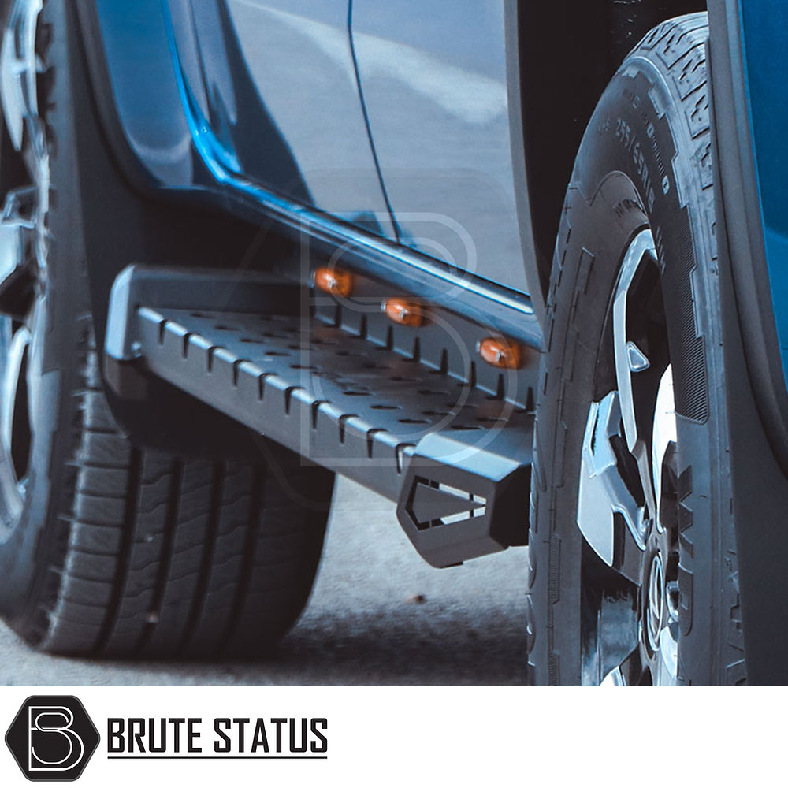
depth of the wheel hub near (631, 491) (feet): 5.3
nearest to cam (the perforated step plate|the wheel spoke near (632, 362)): wheel spoke
range to point (13, 16) (feet): 8.2
